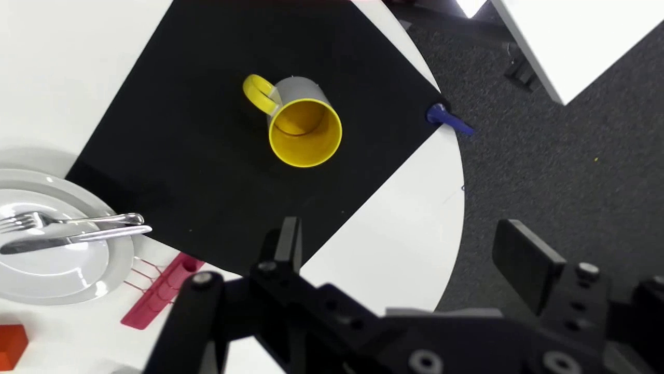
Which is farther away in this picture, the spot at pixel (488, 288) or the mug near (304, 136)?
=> The spot at pixel (488, 288)
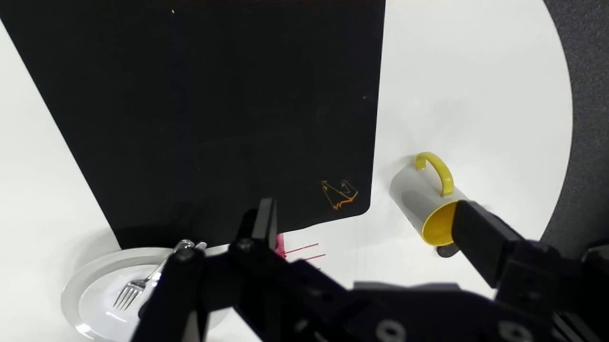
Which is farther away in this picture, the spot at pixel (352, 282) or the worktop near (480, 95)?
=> The spot at pixel (352, 282)
